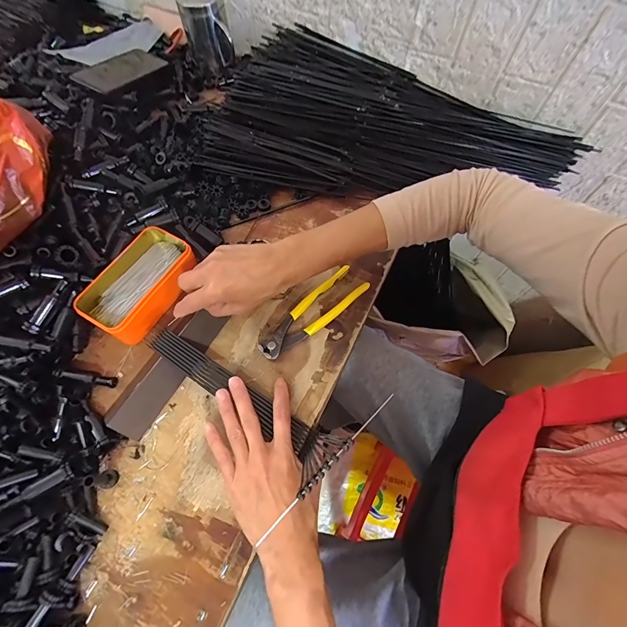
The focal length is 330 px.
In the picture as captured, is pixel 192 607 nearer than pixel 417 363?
Yes

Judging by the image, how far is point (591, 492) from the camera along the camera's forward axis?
0.20m

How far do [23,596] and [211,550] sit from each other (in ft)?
0.52

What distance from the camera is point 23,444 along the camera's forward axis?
1.066ft

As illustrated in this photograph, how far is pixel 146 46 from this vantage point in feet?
2.02

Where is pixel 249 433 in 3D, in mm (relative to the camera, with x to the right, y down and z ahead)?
(-67, 127, 351)

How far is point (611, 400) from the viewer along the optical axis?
206 mm

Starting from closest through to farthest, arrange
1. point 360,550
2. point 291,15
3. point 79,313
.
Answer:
point 79,313, point 360,550, point 291,15

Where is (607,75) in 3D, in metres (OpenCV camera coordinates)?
(0.407, -0.330, 0.460)

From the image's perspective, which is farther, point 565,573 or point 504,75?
point 504,75

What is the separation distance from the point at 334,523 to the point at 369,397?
2.228 feet

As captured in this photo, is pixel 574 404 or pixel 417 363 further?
pixel 417 363

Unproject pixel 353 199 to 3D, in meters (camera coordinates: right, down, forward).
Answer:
(0.062, -0.176, 0.513)

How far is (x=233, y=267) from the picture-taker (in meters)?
0.35

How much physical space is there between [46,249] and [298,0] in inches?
21.12

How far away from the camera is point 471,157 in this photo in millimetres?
500

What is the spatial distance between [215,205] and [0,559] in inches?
17.35

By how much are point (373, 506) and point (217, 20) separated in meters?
1.18

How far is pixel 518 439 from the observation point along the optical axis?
0.26 m

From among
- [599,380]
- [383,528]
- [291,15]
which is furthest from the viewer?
[383,528]

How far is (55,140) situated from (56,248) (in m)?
0.18

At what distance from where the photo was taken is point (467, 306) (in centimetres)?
91.5

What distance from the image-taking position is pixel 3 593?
0.973ft
